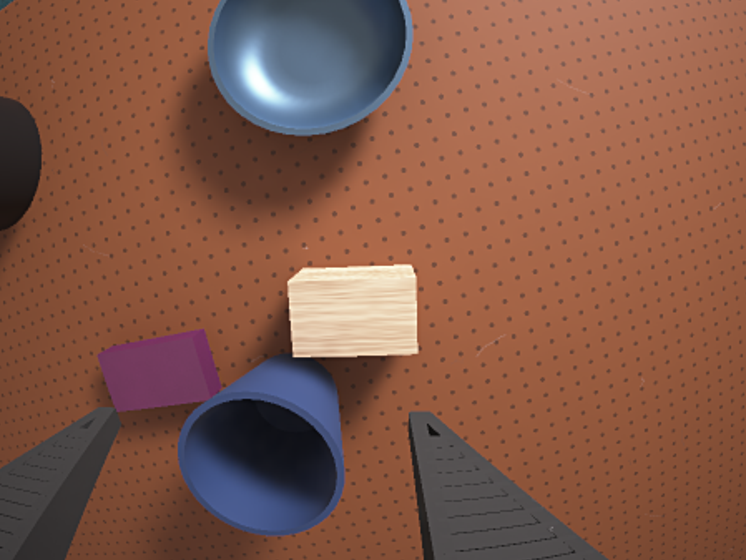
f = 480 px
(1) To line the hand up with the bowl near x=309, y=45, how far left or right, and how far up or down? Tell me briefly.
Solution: 2 mm right and 86 mm up in the gripper's frame.
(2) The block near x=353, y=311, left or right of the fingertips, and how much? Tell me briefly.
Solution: 22 mm right, roughly.
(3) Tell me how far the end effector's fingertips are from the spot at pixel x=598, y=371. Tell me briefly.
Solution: Around 211 mm to the spot at pixel x=598, y=371.
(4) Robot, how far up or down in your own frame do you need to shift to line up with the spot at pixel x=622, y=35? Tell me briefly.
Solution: I'd say 103 mm up.
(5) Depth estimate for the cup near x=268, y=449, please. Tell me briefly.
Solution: Looks like 232 mm.
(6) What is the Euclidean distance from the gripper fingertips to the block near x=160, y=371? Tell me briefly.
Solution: Roughly 159 mm.
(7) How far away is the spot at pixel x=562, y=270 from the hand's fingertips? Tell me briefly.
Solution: 188 mm in a straight line.
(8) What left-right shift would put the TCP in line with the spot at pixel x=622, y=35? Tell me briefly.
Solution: 169 mm right, roughly.
